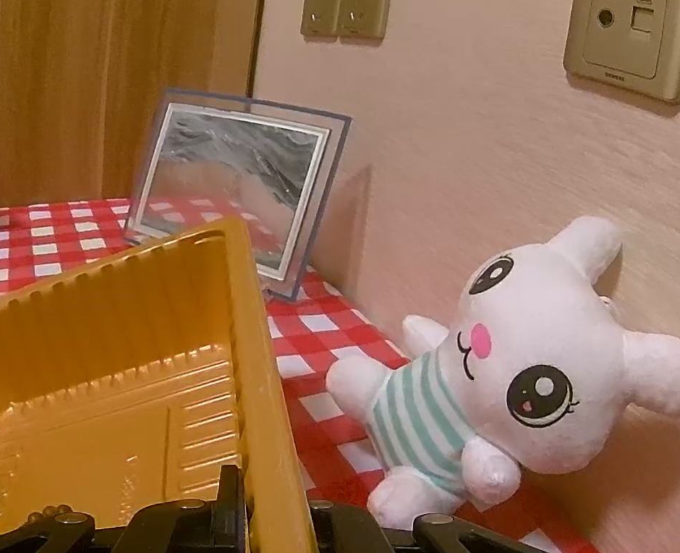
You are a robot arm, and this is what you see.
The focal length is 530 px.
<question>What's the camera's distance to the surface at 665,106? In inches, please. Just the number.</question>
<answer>9.5</answer>
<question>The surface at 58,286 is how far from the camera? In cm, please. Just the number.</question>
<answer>25.4</answer>
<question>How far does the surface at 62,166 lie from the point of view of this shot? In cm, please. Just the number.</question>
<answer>63.4</answer>
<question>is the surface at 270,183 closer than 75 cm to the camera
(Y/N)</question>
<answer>Y</answer>
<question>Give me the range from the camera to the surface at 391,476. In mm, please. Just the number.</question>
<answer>259</answer>
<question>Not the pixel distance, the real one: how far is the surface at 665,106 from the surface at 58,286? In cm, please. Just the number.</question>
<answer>33.6</answer>
